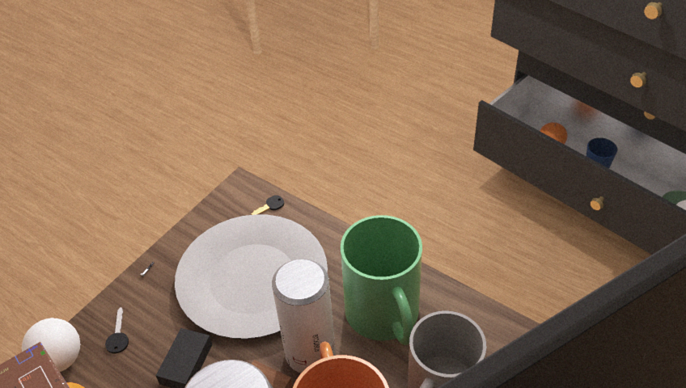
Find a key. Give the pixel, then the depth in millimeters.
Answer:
(117, 336), 819 millimeters

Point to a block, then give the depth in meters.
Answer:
(184, 358), 0.780 meters

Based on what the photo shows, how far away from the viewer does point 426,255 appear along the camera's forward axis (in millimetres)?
1873

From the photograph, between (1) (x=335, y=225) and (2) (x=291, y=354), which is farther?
(1) (x=335, y=225)

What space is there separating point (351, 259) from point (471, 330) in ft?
0.492

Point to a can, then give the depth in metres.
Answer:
(303, 311), 0.692 metres

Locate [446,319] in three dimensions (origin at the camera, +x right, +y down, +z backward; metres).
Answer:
(0.101, 0.122, -0.734)

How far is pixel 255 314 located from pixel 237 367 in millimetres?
208

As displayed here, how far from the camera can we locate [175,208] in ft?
6.609

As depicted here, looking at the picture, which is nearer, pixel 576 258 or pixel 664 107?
pixel 664 107

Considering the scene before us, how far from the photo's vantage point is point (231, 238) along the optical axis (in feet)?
2.943

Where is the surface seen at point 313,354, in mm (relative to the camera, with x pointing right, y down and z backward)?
(-29, 159, -749)

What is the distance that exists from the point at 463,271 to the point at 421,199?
0.829 feet

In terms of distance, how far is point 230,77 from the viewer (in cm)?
238.2

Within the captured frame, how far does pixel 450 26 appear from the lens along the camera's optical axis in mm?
2515

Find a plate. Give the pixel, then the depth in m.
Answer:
(240,273), 0.869 m

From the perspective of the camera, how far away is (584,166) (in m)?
1.627

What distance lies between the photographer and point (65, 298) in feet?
6.011

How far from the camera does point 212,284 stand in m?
0.859

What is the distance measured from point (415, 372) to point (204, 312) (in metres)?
0.251
